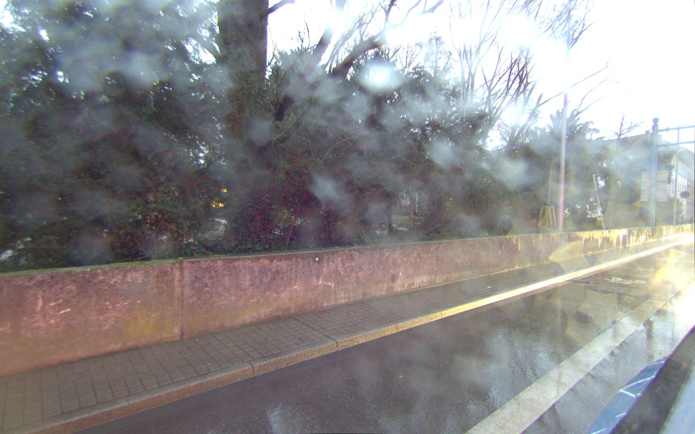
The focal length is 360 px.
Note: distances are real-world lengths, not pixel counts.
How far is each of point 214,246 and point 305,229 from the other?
197cm

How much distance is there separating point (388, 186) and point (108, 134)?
4930 mm

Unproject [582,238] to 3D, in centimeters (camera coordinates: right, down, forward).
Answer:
(808, 83, 1211)

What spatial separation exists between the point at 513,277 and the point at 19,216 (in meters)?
8.64

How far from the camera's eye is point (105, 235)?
16.5ft

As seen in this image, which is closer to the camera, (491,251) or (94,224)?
(94,224)

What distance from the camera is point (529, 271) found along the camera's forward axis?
9.42 metres

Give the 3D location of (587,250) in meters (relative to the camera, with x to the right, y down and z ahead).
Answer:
(8.50, 1.27, 12.48)

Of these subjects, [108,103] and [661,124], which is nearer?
[108,103]

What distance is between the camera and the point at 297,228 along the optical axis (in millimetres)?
7353

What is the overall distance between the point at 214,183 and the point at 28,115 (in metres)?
2.65

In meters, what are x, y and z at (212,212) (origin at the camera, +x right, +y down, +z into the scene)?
(-2.54, -0.02, 6.99)

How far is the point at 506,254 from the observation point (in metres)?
8.64

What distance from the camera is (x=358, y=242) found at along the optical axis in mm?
7222

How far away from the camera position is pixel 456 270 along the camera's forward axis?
722 centimetres

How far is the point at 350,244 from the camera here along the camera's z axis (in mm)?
7391

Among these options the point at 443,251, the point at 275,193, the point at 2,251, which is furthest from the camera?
the point at 275,193

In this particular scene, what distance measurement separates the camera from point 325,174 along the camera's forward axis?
7518mm

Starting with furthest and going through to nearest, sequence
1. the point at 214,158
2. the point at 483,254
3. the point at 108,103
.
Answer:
the point at 483,254, the point at 214,158, the point at 108,103

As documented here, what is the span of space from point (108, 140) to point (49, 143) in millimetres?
1342

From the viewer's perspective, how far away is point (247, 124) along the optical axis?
6.18 meters

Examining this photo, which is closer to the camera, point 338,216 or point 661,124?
point 338,216

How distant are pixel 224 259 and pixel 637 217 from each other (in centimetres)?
3217
